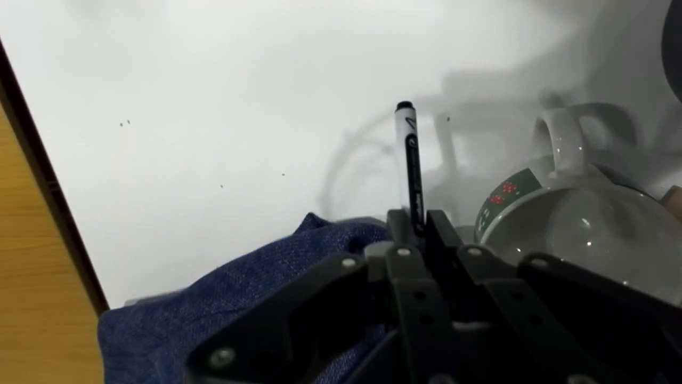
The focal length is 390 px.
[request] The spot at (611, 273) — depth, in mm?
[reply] Along the camera's viewing axis, the spot at (611, 273) is 291 mm out.
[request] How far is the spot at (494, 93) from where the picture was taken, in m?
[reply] The spot at (494, 93) lies at roughly 0.297 m from the camera.
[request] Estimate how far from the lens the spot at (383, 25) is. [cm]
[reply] The range from the camera to the spot at (383, 25) is 29.7 cm.
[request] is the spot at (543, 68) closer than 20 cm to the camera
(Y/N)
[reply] N
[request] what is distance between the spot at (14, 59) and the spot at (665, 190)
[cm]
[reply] Measured point to point, the spot at (14, 59) and the spot at (665, 190) are 59.2 cm apart.
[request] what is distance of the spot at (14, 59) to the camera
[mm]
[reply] The z-distance from the camera to the spot at (14, 59) is 388 mm.
